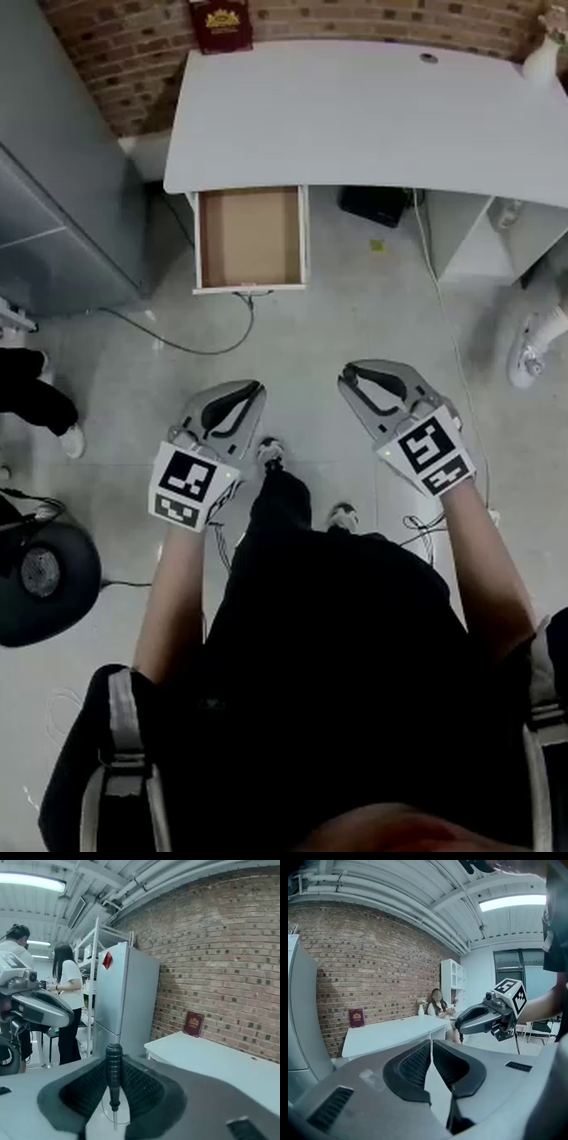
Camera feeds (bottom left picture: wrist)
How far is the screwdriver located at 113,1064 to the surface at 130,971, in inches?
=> 37.9 in.
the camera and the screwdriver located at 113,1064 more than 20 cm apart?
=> No.
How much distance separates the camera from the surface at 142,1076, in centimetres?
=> 7.7 cm.
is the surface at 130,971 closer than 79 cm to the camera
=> No.
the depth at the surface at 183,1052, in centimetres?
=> 75.5 cm.
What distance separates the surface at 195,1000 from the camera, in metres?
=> 1.130 m.
